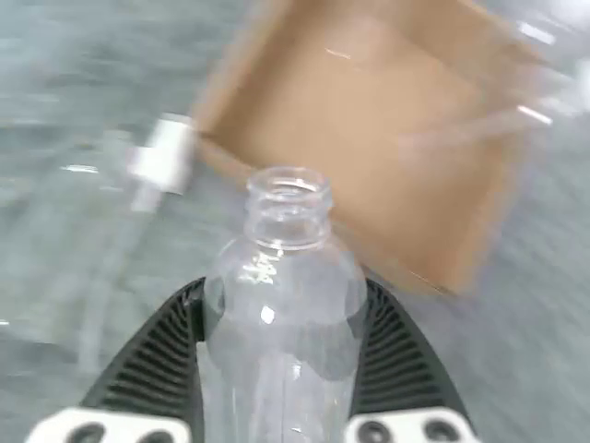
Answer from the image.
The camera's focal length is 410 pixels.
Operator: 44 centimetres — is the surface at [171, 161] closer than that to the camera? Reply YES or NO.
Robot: YES
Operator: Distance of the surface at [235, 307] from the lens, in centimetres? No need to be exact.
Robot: Roughly 11 centimetres.
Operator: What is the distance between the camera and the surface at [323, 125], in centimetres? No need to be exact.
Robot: The surface at [323, 125] sits about 29 centimetres away.
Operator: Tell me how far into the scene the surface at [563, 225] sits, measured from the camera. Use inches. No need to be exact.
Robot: 11 inches from the camera.
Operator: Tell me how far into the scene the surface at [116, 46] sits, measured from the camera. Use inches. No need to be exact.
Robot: It's 10 inches away.
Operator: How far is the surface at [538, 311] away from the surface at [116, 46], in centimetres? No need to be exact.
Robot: Around 32 centimetres, point to point.
